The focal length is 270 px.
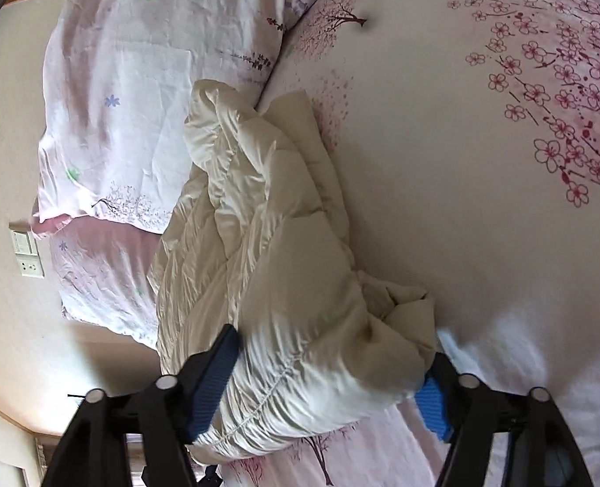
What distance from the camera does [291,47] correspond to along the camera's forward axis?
0.867 feet

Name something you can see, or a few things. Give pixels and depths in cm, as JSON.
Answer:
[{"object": "pillows", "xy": [141, 84], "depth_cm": 21.6}]

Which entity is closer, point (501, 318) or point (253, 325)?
point (501, 318)

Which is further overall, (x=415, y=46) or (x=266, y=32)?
(x=266, y=32)

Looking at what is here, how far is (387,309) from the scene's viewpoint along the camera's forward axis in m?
0.105

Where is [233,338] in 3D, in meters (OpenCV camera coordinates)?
(-0.030, 0.041, 0.111)

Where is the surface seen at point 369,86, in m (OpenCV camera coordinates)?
(0.044, -0.103, 0.152)

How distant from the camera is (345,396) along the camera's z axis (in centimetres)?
7.7

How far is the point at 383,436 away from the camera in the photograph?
4.46 inches

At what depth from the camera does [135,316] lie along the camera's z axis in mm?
525

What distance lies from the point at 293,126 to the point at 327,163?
0.041 meters

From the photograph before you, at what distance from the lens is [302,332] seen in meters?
0.090

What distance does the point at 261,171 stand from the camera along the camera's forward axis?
151 mm

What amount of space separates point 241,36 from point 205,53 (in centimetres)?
4.3

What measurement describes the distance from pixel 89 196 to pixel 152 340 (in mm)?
426

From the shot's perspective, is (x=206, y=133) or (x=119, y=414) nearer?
(x=119, y=414)

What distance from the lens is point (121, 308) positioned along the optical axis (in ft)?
1.670

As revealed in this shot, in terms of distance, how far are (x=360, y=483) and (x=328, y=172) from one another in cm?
19.7
